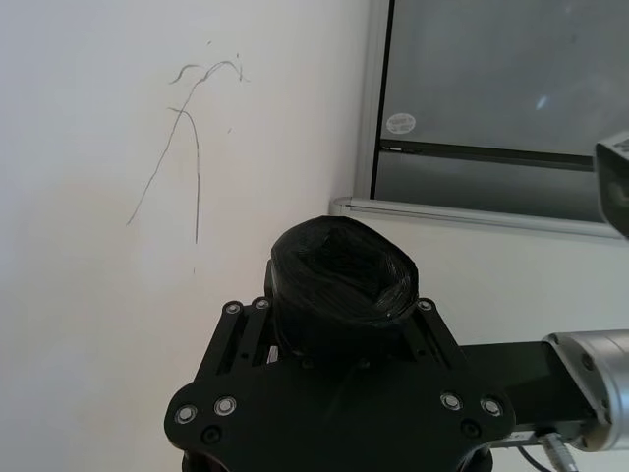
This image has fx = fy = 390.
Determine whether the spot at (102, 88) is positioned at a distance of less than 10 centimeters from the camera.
No.
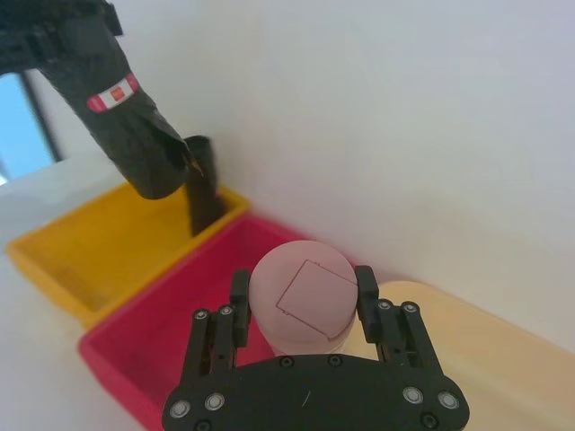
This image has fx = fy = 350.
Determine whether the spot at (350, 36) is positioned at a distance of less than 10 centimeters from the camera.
No.
